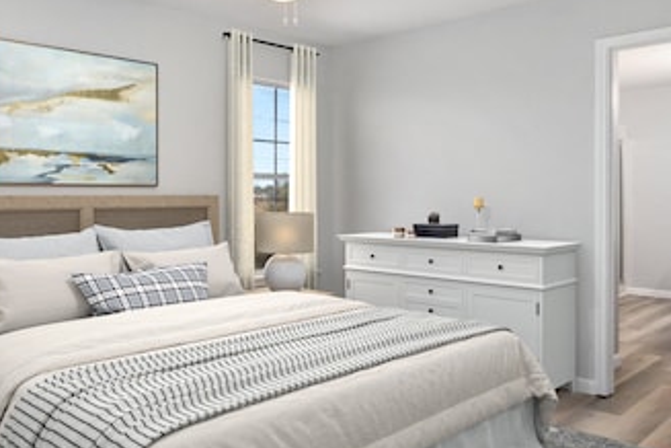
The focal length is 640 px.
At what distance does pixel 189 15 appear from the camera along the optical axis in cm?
442

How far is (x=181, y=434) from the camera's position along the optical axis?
67.0 inches

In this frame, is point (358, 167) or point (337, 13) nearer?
point (337, 13)

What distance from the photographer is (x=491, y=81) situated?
16.1ft

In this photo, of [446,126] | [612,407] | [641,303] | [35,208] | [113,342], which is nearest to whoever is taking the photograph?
[113,342]

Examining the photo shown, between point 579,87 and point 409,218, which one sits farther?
point 409,218

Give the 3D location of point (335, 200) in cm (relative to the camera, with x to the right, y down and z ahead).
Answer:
(-3, -21, 577)

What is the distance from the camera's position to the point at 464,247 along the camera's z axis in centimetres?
452

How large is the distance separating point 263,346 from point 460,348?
81 centimetres

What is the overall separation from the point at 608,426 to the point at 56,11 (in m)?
3.96

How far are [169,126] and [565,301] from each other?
282cm

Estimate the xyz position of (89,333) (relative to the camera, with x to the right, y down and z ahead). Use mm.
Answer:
(-1006, 452, 2499)

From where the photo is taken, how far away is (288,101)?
5.36 meters

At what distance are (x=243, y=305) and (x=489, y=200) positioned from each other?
2.40 m

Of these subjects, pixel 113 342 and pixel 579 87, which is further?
pixel 579 87

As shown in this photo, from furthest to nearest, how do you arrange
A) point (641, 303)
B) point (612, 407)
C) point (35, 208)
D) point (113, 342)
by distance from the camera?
point (641, 303) > point (612, 407) > point (35, 208) > point (113, 342)

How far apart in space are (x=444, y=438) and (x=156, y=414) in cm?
117

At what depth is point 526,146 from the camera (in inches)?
188

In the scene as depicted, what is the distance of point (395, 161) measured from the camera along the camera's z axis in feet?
17.8

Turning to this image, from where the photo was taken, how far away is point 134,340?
2.47m

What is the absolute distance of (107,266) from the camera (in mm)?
3260

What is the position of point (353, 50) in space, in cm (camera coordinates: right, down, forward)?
(13, -150, 560)

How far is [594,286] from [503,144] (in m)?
1.12
